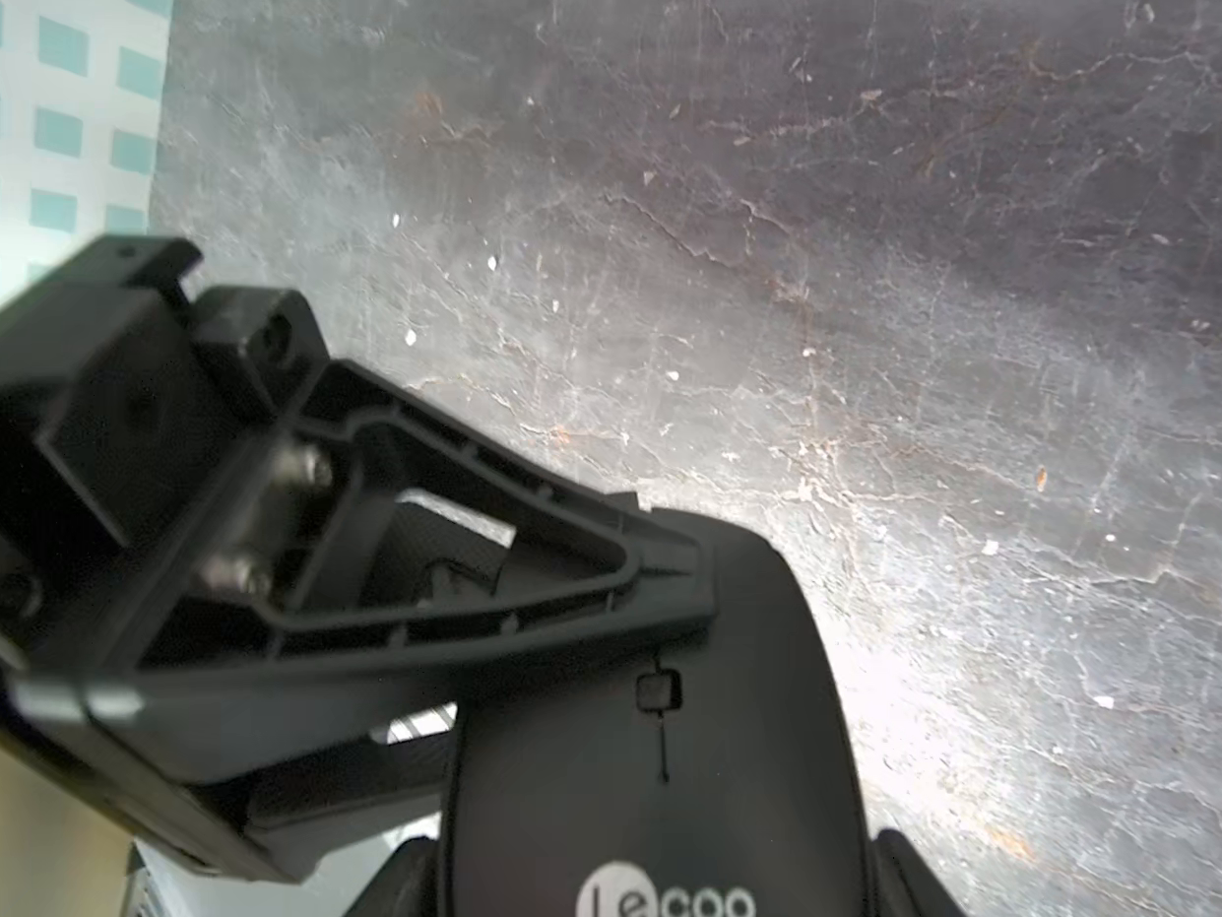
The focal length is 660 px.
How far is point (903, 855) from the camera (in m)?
0.087
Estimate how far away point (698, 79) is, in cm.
25.3
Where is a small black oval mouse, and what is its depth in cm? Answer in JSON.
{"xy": [658, 905], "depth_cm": 7.9}
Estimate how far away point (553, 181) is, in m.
0.299
